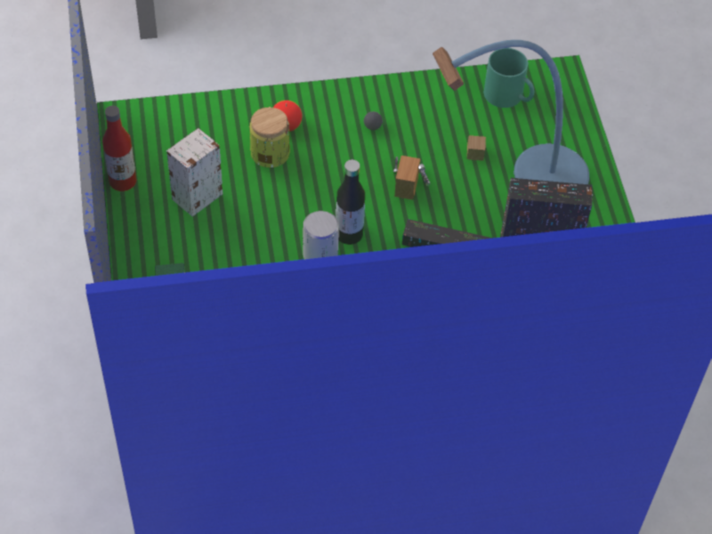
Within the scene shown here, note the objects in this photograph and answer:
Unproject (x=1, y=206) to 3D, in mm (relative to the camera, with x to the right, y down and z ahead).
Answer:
(-990, -168, 4200)

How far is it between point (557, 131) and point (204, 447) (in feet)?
3.341

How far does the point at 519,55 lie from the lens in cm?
345.1

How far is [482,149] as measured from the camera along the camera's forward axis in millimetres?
3357

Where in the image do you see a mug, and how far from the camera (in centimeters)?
(506, 78), 340.2 centimeters

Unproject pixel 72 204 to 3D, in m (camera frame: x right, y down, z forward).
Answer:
(-0.793, -0.176, 4.213)

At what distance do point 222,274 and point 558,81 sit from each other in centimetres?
96.9

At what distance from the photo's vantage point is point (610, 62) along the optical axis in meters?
4.592

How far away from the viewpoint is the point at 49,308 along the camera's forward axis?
400.7cm

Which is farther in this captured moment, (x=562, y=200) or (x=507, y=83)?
(x=507, y=83)

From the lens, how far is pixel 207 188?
3.245 m

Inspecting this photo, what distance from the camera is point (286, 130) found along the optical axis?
129.60 inches

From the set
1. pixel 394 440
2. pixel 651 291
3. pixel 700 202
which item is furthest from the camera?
pixel 700 202

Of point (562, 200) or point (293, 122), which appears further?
point (293, 122)

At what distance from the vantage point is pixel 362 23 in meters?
4.657

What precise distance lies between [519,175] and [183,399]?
100.1cm

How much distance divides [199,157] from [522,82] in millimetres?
788

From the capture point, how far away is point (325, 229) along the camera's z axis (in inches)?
122.98
